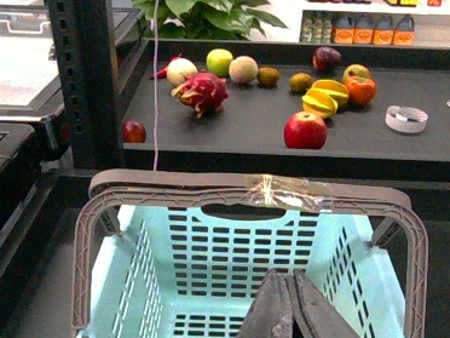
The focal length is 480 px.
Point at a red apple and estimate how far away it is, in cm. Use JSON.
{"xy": [305, 129], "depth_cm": 106.6}
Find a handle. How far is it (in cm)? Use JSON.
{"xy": [114, 187], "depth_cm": 41.0}
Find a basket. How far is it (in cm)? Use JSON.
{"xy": [176, 280], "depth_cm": 69.3}
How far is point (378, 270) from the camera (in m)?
0.483
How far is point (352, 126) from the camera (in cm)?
125.5
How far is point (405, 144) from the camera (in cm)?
117.8
